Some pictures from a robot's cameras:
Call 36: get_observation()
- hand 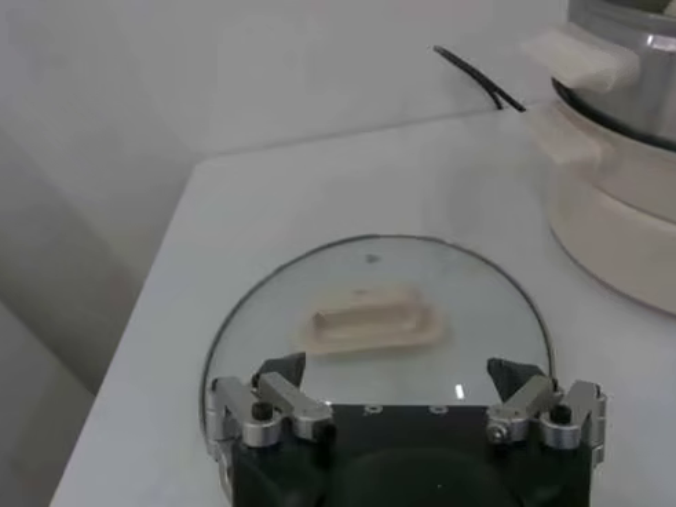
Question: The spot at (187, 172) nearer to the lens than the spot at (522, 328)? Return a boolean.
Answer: false

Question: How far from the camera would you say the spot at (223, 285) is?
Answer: 47.1 centimetres

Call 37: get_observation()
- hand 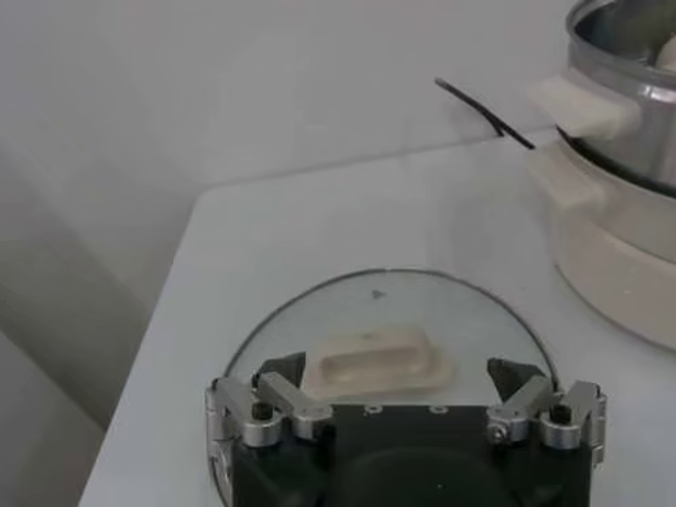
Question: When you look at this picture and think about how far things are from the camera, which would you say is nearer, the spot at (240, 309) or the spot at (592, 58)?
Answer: the spot at (592, 58)

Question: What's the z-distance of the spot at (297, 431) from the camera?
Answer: 16.0 centimetres

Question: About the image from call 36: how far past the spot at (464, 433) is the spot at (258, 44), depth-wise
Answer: 43.7 centimetres

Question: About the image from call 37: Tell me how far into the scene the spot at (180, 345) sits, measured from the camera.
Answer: 46.2 centimetres

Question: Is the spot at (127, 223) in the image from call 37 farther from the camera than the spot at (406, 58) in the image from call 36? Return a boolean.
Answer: true

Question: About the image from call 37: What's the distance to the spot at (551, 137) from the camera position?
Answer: 63.1 centimetres

